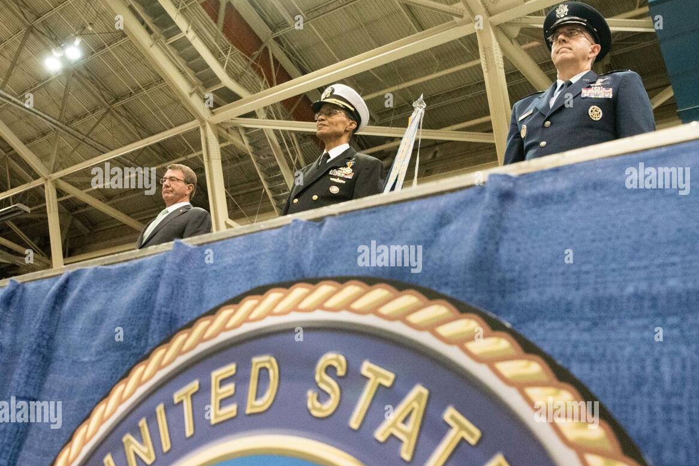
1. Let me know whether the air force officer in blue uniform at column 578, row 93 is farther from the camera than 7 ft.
yes
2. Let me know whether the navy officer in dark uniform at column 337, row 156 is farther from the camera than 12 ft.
yes
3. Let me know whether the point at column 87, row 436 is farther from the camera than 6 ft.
yes
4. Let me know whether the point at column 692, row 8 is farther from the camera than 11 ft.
yes
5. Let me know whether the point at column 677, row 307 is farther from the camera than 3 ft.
yes
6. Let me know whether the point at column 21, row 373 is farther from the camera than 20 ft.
no
